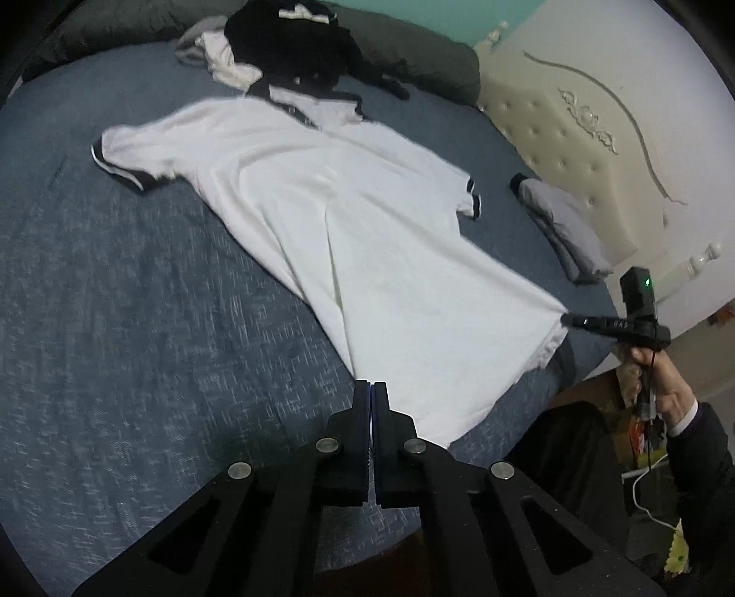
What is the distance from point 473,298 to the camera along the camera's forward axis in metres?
0.368

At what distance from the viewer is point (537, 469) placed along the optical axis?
13.17 inches

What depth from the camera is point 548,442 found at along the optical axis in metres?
0.355

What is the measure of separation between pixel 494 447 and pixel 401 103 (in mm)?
902

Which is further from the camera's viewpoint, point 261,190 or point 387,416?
point 261,190

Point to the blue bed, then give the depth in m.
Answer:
(138, 298), 0.182 m

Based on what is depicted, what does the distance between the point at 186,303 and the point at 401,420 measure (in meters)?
0.207

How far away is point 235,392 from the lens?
197mm

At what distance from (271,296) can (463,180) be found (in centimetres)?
52.1

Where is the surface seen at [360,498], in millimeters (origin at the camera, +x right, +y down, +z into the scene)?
(-2, 50, 63)

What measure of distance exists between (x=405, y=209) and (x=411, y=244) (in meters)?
0.071

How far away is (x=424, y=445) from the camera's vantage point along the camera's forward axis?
75 mm

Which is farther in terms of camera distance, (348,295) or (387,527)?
(348,295)

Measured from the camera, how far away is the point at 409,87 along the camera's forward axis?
32.36 inches

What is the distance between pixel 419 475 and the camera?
67mm

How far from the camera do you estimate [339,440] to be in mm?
79

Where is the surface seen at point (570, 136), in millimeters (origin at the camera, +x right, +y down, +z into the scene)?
(809, -702, 747)

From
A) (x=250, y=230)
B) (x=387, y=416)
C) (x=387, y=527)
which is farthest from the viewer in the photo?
(x=250, y=230)
